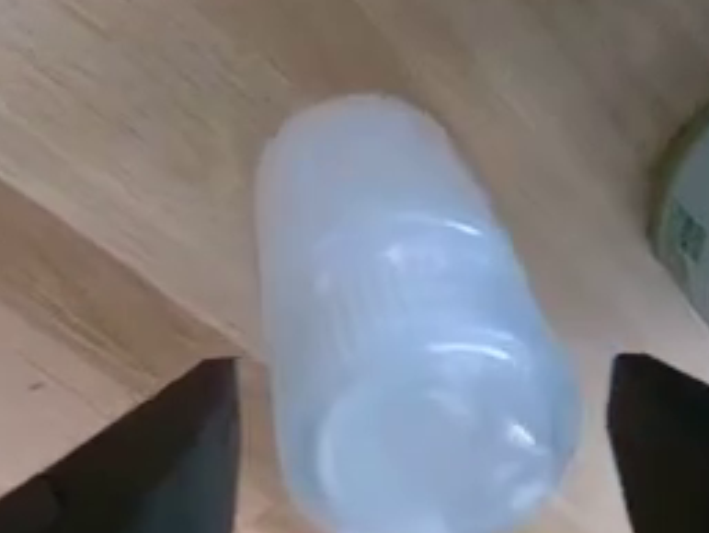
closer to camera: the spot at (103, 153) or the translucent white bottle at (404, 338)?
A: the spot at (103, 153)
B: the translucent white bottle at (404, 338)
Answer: B: the translucent white bottle at (404, 338)
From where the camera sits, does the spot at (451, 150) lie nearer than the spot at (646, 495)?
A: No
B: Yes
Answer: A: No
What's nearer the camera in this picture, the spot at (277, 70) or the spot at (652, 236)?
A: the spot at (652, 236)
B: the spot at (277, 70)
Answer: B: the spot at (277, 70)
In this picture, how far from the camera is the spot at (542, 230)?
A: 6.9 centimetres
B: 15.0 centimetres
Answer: B: 15.0 centimetres
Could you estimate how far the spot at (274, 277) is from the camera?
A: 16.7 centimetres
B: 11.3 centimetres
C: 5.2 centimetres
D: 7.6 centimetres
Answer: B: 11.3 centimetres
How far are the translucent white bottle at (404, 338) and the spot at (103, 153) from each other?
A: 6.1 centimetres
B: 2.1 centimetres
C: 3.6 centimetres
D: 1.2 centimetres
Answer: A: 6.1 centimetres
